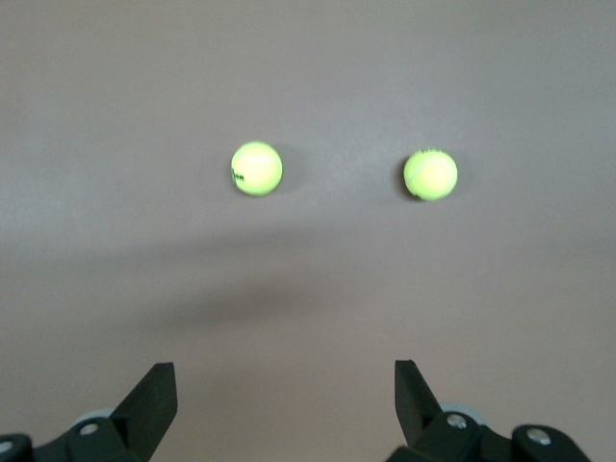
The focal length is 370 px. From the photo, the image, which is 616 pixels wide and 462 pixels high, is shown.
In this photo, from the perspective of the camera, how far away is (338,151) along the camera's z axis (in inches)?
20.57

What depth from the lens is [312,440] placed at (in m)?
0.564

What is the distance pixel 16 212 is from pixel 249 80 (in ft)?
1.246

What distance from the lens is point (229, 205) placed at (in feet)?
1.731

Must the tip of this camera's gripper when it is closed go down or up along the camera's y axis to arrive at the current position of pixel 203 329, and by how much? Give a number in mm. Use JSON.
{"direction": "down", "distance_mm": 83}

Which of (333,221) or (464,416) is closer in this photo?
(464,416)

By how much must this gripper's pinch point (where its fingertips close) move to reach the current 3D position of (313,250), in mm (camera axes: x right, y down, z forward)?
(15, -34, 371)

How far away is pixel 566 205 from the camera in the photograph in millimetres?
531

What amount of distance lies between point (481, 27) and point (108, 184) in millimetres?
562

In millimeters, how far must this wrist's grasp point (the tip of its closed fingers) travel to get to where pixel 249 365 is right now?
418

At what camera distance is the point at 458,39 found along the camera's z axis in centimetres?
50.6

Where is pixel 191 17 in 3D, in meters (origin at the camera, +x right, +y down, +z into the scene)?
(-0.162, -0.291, 0.501)

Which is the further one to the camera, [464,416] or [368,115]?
[368,115]

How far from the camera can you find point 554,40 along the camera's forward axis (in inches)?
19.95

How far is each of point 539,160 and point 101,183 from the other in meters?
0.621

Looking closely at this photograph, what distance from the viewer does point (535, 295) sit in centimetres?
54.4

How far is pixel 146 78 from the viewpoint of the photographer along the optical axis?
509 mm

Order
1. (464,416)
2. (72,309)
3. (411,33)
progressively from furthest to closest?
(72,309) → (411,33) → (464,416)

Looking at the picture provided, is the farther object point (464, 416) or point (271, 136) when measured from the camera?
point (271, 136)

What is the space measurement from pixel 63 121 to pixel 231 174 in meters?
0.244

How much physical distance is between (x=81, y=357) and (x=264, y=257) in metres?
0.312

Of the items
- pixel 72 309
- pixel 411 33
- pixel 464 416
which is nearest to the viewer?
pixel 464 416

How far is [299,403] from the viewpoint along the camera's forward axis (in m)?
0.558

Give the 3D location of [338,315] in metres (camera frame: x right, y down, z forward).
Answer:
(0.041, 0.121, 0.545)

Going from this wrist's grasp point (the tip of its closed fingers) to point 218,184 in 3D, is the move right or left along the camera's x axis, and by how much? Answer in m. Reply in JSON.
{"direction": "left", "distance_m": 0.119}

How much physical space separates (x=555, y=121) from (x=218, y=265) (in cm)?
51.8

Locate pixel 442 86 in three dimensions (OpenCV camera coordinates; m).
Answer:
(0.183, -0.203, 0.513)
